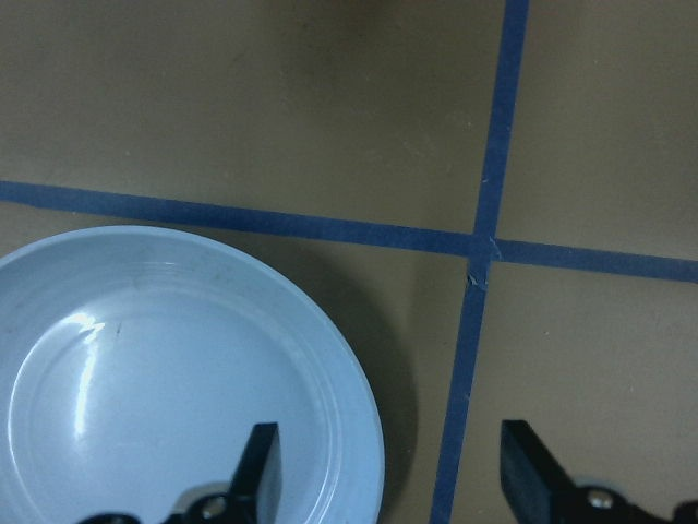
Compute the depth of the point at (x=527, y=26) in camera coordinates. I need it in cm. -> about 21.1 cm
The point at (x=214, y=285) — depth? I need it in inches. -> about 8.4 in
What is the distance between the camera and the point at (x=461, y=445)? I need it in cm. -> about 23.4 cm
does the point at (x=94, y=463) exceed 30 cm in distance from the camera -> no
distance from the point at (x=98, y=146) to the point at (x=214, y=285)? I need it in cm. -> about 7.6 cm
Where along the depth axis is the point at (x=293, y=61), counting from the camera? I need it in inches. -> about 8.3 in
